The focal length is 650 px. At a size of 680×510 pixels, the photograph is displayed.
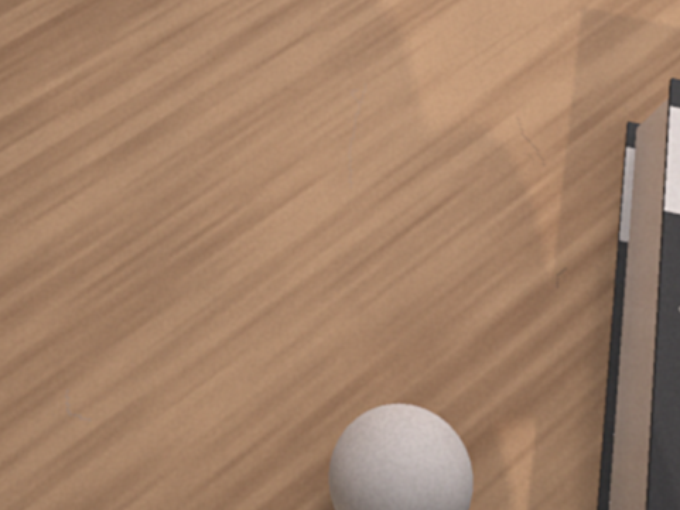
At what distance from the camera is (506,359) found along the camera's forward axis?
0.451 feet

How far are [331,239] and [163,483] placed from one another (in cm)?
6.0

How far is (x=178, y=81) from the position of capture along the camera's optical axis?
0.498 ft

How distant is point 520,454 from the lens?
0.132m

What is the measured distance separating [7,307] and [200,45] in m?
0.073

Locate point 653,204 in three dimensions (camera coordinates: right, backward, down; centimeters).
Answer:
(6.5, -13.7, -1.1)

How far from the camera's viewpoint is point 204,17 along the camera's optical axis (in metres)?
0.157

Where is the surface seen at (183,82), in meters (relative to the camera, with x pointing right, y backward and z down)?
(-0.037, -0.152, -0.041)

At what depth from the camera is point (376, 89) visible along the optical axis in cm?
15.4

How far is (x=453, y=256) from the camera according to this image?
0.143m

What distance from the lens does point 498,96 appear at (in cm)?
15.5

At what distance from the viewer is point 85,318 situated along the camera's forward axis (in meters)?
0.135
